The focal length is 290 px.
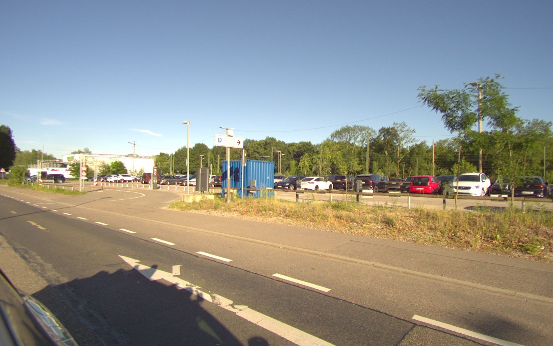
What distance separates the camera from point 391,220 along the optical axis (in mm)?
8008

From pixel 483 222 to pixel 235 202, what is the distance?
902 cm

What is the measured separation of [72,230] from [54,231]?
38cm

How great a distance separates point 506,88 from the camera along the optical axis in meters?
7.95

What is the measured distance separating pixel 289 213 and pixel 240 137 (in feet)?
17.3

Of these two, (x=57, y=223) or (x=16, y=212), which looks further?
(x=16, y=212)

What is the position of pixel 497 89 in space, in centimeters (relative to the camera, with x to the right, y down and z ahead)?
(631, -223, 805)

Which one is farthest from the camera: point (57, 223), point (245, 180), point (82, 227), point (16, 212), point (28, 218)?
point (245, 180)

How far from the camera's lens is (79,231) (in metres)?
7.76

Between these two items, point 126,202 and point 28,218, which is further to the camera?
point 126,202

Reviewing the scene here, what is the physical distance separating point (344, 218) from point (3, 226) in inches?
393

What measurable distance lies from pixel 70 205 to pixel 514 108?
20365 mm

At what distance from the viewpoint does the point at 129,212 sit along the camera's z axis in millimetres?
12682

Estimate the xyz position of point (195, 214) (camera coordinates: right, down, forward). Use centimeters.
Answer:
(-313, 167, 1178)

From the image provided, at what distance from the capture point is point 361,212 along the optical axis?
8.97 metres

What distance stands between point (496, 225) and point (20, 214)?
1591cm

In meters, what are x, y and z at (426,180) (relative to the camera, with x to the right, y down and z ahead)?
(11.19, 0.60, 20.77)

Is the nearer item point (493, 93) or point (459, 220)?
point (459, 220)

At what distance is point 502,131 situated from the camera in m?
7.38

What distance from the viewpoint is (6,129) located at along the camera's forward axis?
7895 cm

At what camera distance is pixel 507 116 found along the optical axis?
316 inches

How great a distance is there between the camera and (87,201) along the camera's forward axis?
1813cm

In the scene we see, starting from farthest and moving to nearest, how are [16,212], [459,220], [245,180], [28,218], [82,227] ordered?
[245,180]
[16,212]
[28,218]
[82,227]
[459,220]
